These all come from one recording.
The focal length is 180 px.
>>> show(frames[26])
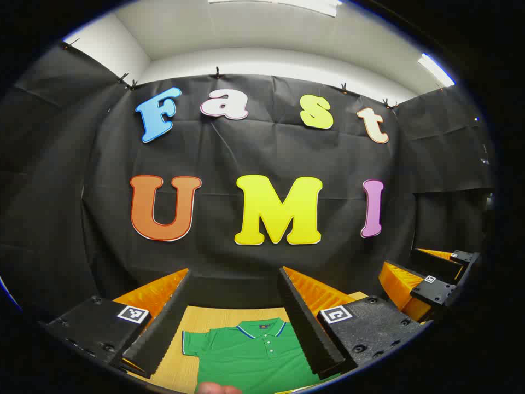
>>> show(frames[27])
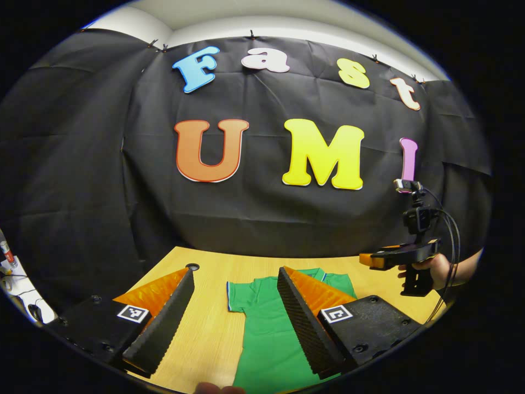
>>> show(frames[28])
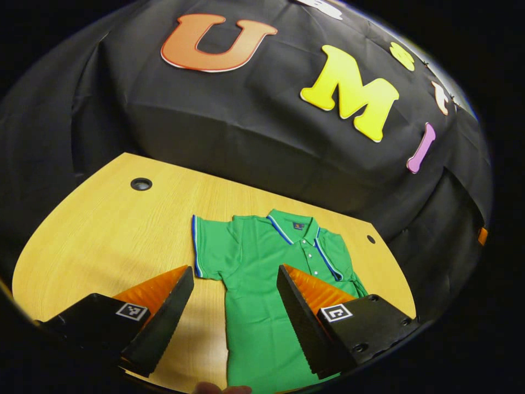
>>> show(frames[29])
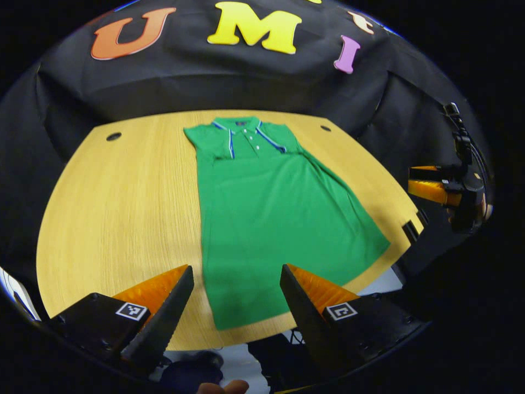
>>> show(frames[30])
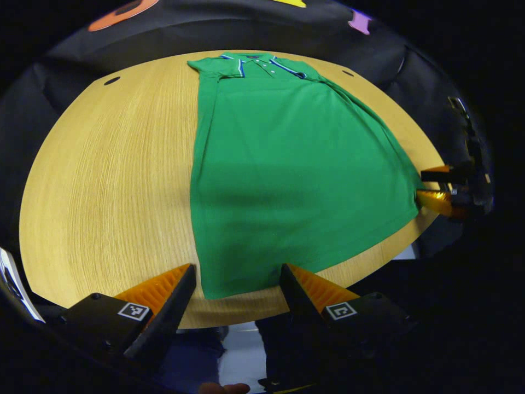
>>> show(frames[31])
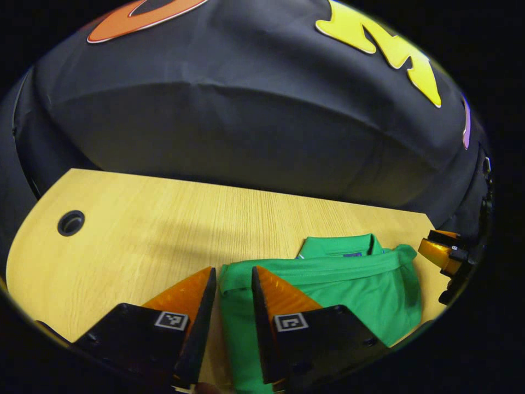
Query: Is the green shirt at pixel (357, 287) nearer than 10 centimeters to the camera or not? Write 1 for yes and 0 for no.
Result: 0
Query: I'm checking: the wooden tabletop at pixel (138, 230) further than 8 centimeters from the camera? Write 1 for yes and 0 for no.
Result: 1
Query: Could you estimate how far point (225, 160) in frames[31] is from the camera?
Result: Approximately 25.7 centimeters.
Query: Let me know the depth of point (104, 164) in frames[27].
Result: It's roughly 46.7 centimeters from the lens.
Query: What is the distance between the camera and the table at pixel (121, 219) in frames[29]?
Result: The depth is 21.8 centimeters.
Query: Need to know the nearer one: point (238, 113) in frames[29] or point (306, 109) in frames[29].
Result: Point (238, 113) in frames[29] sits closer.
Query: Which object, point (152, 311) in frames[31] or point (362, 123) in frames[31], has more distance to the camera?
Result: My answer is point (362, 123) in frames[31].
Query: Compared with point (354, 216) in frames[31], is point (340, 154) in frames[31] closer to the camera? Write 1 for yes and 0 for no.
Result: 1
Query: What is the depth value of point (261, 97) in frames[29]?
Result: Maybe 60.7 centimeters.
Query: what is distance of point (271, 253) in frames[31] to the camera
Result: Close to 20.0 centimeters.
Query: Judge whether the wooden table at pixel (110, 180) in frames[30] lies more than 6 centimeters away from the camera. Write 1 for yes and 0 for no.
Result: 1
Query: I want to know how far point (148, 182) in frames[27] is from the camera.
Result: It's about 61.4 centimeters away.
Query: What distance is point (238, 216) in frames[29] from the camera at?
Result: Depth: 27.7 centimeters.
